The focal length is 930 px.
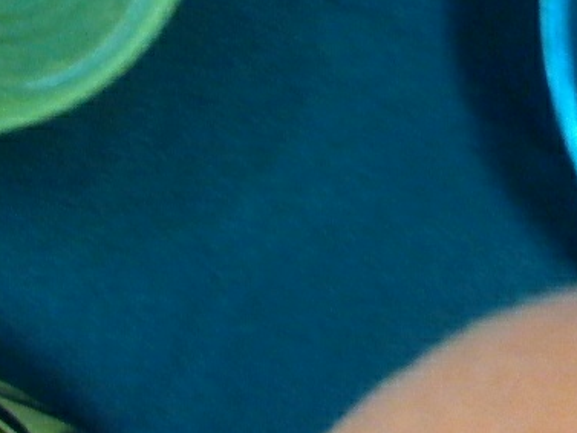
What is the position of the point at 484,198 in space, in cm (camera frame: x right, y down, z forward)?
(5.6, -0.5, 26.8)

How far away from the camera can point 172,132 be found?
0.267m

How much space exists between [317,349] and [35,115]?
4.11 inches

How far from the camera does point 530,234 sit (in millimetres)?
268

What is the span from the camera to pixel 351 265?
0.879ft

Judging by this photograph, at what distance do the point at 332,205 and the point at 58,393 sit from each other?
3.78 inches

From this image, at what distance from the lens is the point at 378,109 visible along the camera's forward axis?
0.878ft

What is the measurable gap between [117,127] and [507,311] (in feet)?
0.405

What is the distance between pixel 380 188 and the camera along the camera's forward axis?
0.878 feet

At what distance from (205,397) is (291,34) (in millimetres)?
107

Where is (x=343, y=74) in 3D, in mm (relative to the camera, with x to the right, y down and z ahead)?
(16, -41, 267)

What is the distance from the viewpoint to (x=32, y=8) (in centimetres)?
26.6

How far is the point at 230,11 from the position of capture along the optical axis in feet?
0.877

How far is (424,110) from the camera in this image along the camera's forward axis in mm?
268

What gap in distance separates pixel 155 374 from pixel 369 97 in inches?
3.97

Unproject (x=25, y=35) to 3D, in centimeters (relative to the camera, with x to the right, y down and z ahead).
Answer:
(-7.6, -5.2, 26.5)

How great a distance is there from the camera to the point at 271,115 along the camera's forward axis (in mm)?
267

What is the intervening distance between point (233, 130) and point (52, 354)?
0.273 ft
